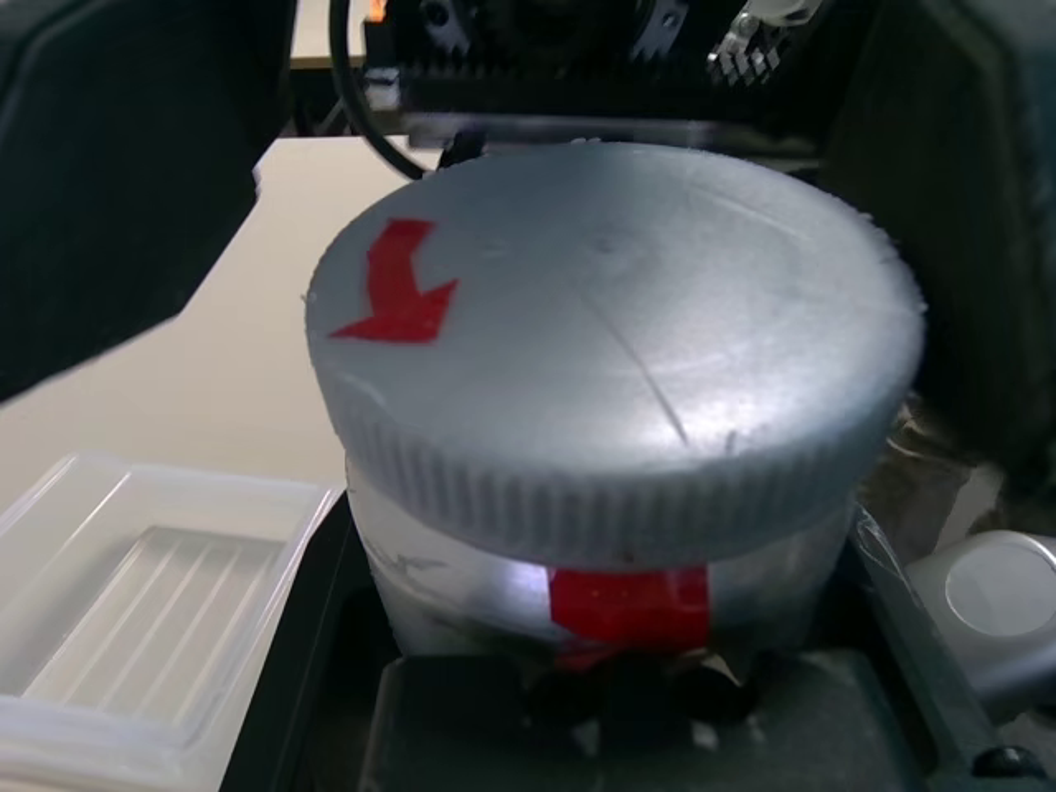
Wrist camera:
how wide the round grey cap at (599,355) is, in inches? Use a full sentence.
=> The round grey cap at (599,355) is approximately 2.2 inches in width.
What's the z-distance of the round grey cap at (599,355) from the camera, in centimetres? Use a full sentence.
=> Relative to the camera, the round grey cap at (599,355) sits at a depth of 5.9 centimetres.
